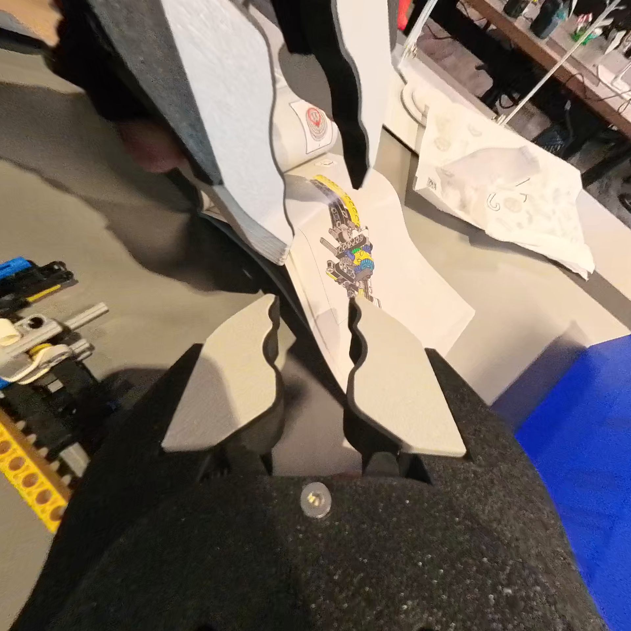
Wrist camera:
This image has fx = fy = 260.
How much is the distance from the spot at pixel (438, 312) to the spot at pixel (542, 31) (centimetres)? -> 149.4 cm
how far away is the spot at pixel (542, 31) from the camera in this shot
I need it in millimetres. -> 979 mm
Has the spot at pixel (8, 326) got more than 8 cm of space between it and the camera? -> Yes
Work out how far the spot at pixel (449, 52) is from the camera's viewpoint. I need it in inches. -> 96.9 in
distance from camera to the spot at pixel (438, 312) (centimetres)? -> 21.2 cm
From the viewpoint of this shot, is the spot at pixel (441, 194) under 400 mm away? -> Yes
